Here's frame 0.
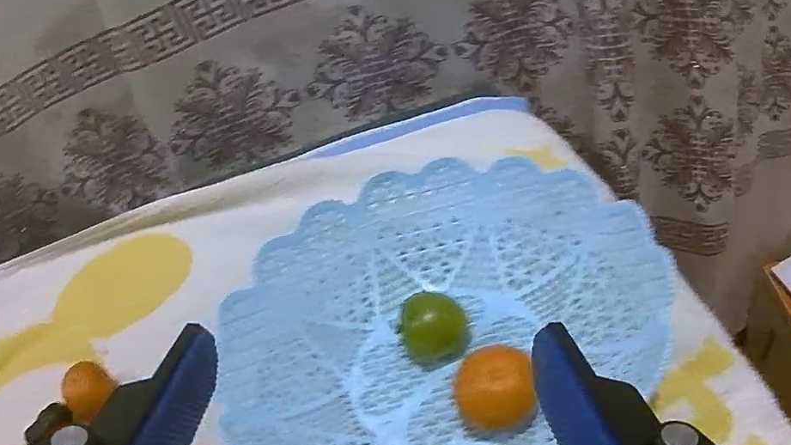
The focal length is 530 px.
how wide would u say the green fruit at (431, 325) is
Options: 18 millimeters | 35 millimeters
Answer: 35 millimeters
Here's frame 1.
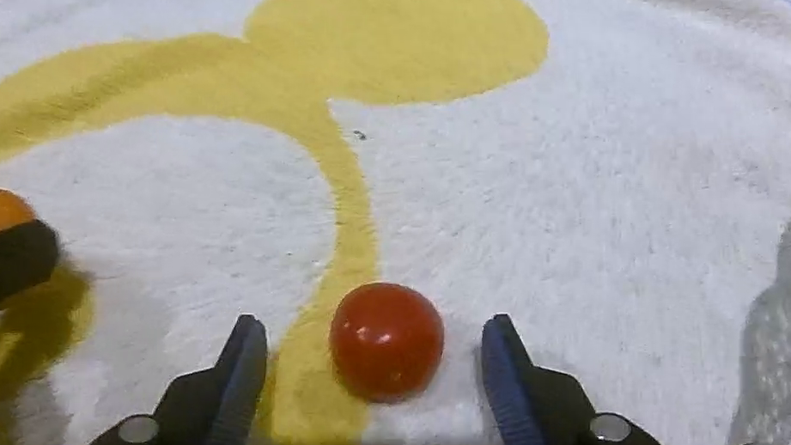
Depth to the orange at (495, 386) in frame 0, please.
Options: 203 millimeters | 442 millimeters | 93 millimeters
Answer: 203 millimeters
